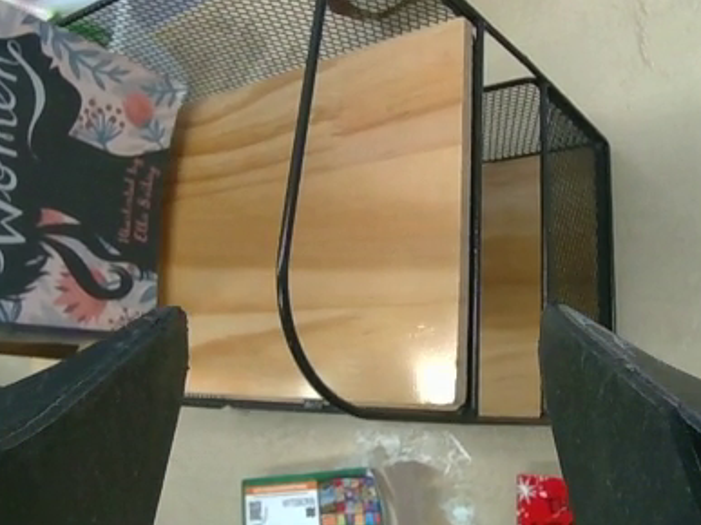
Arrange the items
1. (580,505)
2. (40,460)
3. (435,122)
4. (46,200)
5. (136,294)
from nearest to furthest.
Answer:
(40,460), (580,505), (435,122), (46,200), (136,294)

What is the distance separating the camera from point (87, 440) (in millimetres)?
98

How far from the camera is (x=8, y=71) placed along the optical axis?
0.923 feet

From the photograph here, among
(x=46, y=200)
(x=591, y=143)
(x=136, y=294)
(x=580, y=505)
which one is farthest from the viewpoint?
(x=591, y=143)

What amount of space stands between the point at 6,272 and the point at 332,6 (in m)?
0.168

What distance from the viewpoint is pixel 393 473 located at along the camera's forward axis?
42.5cm

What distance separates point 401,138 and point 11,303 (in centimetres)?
16.9

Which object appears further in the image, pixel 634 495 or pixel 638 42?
pixel 638 42

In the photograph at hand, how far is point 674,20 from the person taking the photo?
0.395 metres

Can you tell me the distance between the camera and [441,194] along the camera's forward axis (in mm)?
267

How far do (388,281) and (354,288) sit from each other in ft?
0.055

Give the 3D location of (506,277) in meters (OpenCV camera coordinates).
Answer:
(0.090, 0.009, 0.411)

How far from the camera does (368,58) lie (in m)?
0.303

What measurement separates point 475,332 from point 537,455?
174mm

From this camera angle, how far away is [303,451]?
1.639 feet

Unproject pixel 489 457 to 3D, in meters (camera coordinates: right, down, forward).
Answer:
(0.081, 0.112, 0.414)

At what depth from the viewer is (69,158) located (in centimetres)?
30.5

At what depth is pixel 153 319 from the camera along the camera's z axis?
0.437 ft

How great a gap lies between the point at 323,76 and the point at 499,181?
152 mm

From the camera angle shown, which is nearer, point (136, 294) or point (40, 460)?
point (40, 460)

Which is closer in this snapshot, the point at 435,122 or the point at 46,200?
the point at 435,122

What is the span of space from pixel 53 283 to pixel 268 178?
10.3cm

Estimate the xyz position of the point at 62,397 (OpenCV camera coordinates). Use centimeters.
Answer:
(-3.8, 1.8, 9.5)
